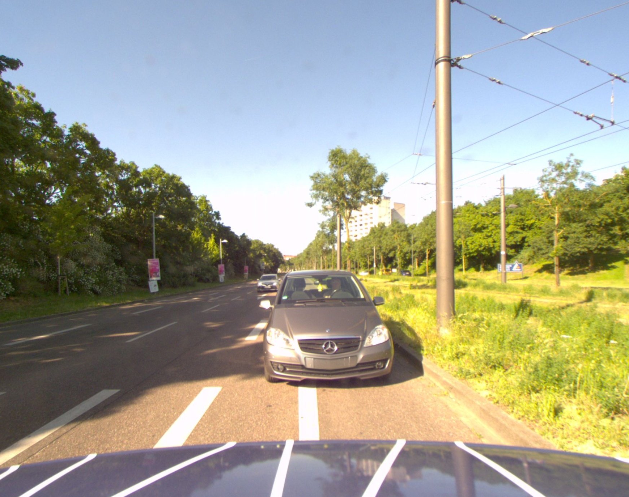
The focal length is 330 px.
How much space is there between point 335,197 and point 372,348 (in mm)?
17229

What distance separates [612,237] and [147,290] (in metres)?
45.5

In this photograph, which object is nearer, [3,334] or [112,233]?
[3,334]

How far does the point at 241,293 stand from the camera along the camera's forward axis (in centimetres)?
2628

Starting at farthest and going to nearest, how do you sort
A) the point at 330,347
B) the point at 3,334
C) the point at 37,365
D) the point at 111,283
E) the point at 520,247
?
the point at 520,247, the point at 111,283, the point at 3,334, the point at 37,365, the point at 330,347

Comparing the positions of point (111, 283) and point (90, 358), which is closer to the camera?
point (90, 358)

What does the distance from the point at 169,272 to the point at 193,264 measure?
288 inches

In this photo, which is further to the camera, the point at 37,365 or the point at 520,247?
the point at 520,247

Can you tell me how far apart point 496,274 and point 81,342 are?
5104 centimetres

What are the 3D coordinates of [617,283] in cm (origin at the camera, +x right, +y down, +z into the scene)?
(2724, 329, 3197)

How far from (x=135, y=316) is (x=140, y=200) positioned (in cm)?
1656

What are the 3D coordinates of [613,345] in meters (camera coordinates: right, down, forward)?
(4.77, 1.58, 5.59)

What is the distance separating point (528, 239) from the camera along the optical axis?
4765 cm

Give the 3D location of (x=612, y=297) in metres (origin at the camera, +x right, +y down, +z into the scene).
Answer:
(12.34, 2.11, 14.65)

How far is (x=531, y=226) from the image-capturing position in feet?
166

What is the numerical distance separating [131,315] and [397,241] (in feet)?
135

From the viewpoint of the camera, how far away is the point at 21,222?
57.0ft

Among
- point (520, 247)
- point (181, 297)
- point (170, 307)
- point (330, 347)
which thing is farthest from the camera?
point (520, 247)

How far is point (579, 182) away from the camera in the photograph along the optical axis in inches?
758

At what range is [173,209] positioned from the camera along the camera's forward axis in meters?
28.6

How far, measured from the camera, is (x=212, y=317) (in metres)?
12.5

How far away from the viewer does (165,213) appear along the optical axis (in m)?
29.8

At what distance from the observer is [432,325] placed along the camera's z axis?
8002 millimetres
